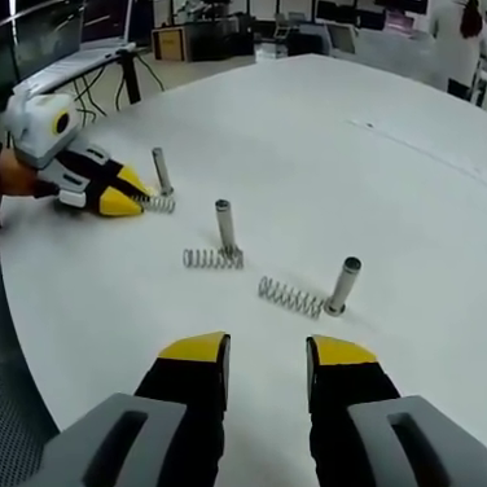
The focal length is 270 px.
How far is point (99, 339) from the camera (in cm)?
17.6
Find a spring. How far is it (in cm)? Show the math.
Location: (272, 290)
Edges: (259, 286), (320, 309)
Size in pixels = √((320 − 259)² + (309 − 286)²) = 65 px
Real size ≈ 5.2 cm
Distance from the camera = focal length × real size / size in pixels = 270 × 5.2 / 65 = 21.6 cm
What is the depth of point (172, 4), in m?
4.288
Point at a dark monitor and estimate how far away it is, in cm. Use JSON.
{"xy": [413, 4], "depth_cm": 197.9}
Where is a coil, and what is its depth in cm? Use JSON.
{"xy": [157, 205], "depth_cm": 28.8}
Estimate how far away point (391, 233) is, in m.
0.262
